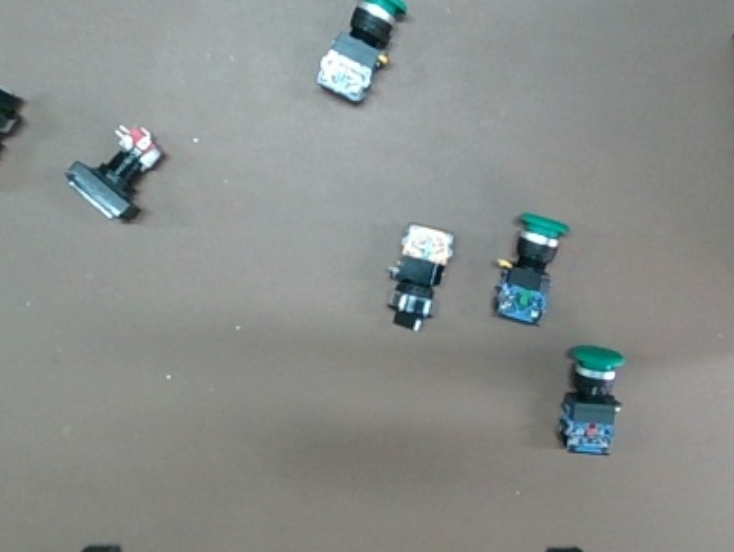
How far is pixel (x=725, y=461) from where the picture was taken? No need to be exact. Don't use digits.
Fifty-seven centimetres
What's the distance to pixel (x=165, y=55) from the camera position? No need to be exact. Don't use digits.
Fifty-five centimetres
Tell me how far into the scene pixel (x=632, y=452) sits, measured from the camera. No need to be exact. Don't use digits.
Fifty-seven centimetres
Between pixel (x=329, y=247) and pixel (x=266, y=262), what's the distance? No need to be exact. Don't use digits.
Five centimetres
Would you say pixel (x=329, y=247) lies more than 40 centimetres from where the camera is? Answer yes or no.
Yes
How distant is pixel (x=165, y=55) from pixel (x=469, y=82)? No need to be exact. Don't use digits.
Twenty-three centimetres
How far into the scene is pixel (x=585, y=128), counting from the camera? No need to be exact. Don't use digits.
Fifty-five centimetres
